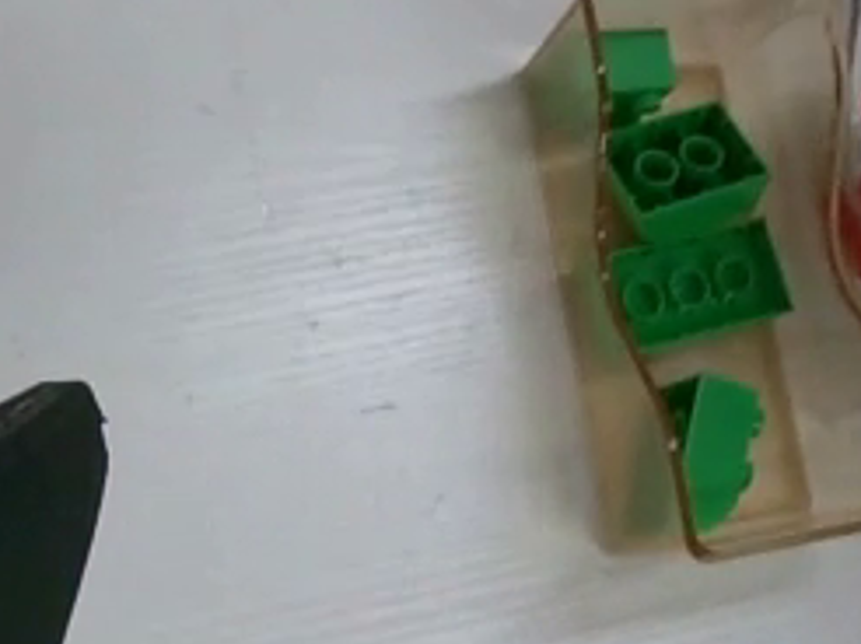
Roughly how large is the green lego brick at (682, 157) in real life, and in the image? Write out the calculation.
Actual span ≈ 3.8 cm
Endpoints: (667, 112), (707, 231)
Span in the image = √((707 − 667)² + (231 − 112)²) = 126 px
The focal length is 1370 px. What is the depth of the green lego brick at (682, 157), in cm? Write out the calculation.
Distance = focal length × actual span ÷ span in the image = 1370 × 3.8 ÷ 126 = 41.3 cm
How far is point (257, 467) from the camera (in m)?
0.374
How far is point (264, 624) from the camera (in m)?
0.365
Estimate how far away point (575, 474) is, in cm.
40.5
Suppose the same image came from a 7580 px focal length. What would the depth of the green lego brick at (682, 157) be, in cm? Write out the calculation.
Distance = focal length × actual span ÷ span in the image = 7580 × 3.8 ÷ 126 = 228.6 cm
